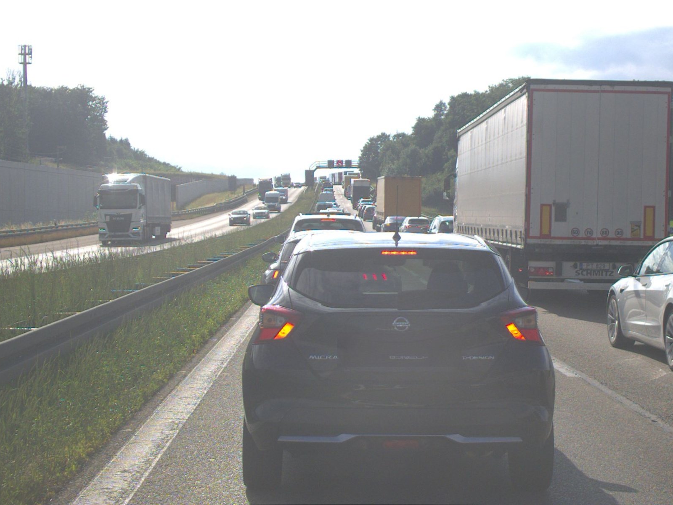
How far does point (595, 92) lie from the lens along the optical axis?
24966mm

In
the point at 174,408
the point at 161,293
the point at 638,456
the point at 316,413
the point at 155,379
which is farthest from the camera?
the point at 161,293

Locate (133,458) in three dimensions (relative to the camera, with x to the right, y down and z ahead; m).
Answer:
(-1.30, 1.32, 9.29)

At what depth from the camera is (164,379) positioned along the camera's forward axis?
13.2 m

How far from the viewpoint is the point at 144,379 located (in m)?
13.1

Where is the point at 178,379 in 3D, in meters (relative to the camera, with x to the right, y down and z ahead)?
(-1.54, 1.23, 14.04)

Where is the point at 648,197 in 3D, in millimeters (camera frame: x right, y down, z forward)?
(5425, -956, 24983)

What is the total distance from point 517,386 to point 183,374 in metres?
7.35

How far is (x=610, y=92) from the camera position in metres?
25.0

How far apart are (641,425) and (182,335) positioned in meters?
6.25

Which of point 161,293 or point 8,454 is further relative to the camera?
point 161,293

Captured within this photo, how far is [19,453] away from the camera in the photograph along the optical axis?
778cm

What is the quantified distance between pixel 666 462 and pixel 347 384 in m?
3.05

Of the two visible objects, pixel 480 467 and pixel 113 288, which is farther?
pixel 113 288

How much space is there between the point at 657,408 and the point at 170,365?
16.0ft

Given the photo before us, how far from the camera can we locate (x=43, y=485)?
7899 mm

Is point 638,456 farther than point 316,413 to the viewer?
Yes

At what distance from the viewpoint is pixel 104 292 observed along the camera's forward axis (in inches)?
572

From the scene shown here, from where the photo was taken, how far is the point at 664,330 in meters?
15.8

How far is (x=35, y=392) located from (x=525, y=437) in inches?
124

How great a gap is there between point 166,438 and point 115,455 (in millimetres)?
710

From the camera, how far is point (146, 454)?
949 centimetres

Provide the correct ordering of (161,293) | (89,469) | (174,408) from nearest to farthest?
(89,469), (174,408), (161,293)
